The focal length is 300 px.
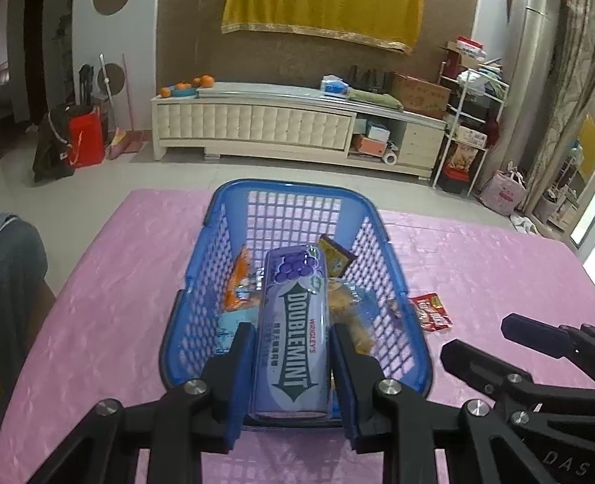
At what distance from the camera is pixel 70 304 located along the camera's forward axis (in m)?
0.296

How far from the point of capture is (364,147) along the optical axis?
5.316ft

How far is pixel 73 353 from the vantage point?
9.79 inches

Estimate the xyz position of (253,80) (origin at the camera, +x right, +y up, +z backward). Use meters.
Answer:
(-0.268, 1.008, -1.649)

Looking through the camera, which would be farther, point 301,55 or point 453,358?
point 301,55

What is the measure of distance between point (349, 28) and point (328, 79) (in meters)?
0.353

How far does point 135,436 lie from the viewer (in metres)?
0.058

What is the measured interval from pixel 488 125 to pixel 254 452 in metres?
1.925

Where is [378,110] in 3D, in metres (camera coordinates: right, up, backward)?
(0.440, 0.708, -1.461)

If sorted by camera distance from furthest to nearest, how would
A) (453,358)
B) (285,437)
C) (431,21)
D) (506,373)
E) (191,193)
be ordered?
1. (431,21)
2. (191,193)
3. (285,437)
4. (453,358)
5. (506,373)

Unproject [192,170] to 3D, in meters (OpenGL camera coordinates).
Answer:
(-0.556, 0.387, -1.496)

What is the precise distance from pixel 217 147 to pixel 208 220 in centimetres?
143.0

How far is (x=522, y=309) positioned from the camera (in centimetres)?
39.7

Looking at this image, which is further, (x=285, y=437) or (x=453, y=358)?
(x=285, y=437)

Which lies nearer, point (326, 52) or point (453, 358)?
point (453, 358)

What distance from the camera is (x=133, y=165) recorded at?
149.8 cm

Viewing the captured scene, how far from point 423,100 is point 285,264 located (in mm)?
1753

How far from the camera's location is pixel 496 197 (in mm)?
1597

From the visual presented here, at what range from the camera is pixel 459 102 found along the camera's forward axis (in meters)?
1.399

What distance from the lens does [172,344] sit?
0.164 metres

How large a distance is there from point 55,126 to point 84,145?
0.788 ft

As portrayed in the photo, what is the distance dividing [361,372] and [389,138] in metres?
1.812

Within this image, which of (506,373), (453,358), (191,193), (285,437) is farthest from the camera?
(191,193)
